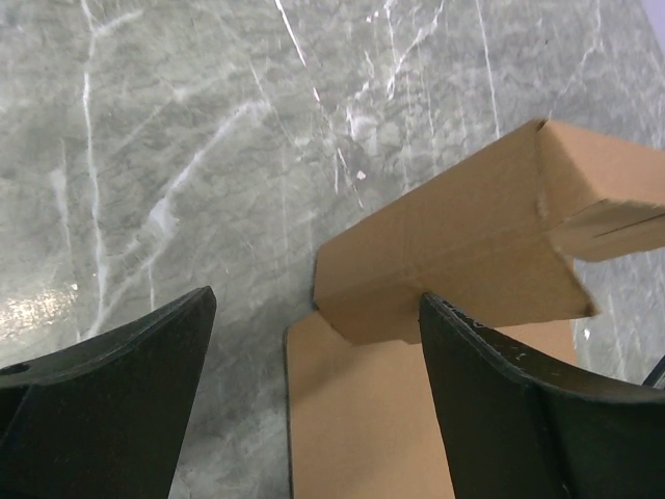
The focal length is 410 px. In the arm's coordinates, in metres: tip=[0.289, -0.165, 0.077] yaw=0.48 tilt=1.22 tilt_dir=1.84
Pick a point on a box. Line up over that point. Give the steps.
Box: pixel (488, 236)
Where the gripper would land: (256, 319)
Error right in the picture: about 0.032 m
Error up in the picture: about 0.015 m
Picture right, in the arm's axes = (cos(yaw), sin(yaw)) = (cos(0.48), sin(0.48)) = (0.887, 0.462)
Picture up, in the arm's axes = (-sin(yaw), cos(yaw)) = (-0.462, 0.887)
Move = error right * picture right + error up * picture up = 0.032 * (0.887, 0.462) + 0.015 * (-0.462, 0.887) = (0.021, 0.028) m
Goal = tip + move = (0.289, -0.165) + (0.021, 0.028) = (0.310, -0.137) m
Length of the move = sqrt(0.021^2 + 0.028^2) = 0.035 m
Lined up to begin with (within 0.02 m)? 0.035 >= 0.02, so no
